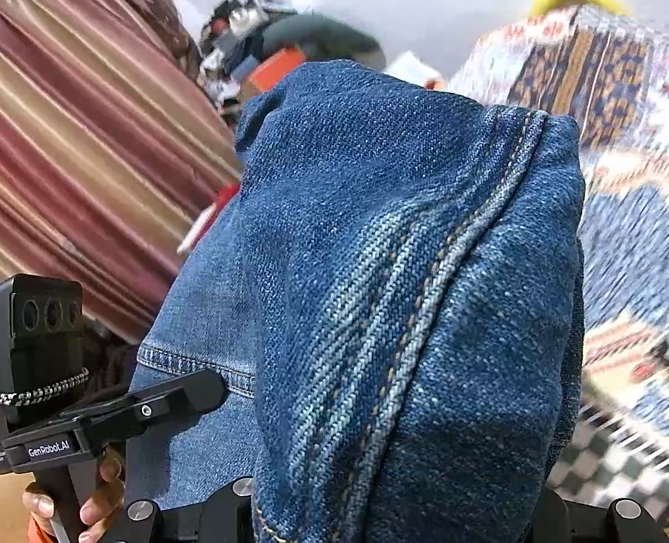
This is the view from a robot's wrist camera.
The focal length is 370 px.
**Question:** Check whether the distance from the camera to the point at (x=237, y=430) is below 28 centimetres. (Y/N)
**Answer:** Y.

**Question:** Check whether the distance from the camera to the point at (x=550, y=280) is below 3 centimetres. (Y/N)
**Answer:** N.

**Question:** Check whether the distance from the camera to the point at (x=365, y=229) is below 3 centimetres. (Y/N)
**Answer:** N.

**Question:** Check whether the distance from the camera to the point at (x=214, y=481) is below 20 centimetres. (Y/N)
**Answer:** Y.

**Question:** Check whether the distance from the camera to the point at (x=596, y=174) is below 43 centimetres. (Y/N)
**Answer:** Y.

**Question:** Check whether the distance from the camera to the point at (x=179, y=235) is below 100 centimetres. (Y/N)
**Answer:** N.

**Question:** How far does the point at (x=424, y=220) lie from the point of view of this shot (cm)? Round it. Spell it out.
**Answer:** Six centimetres.

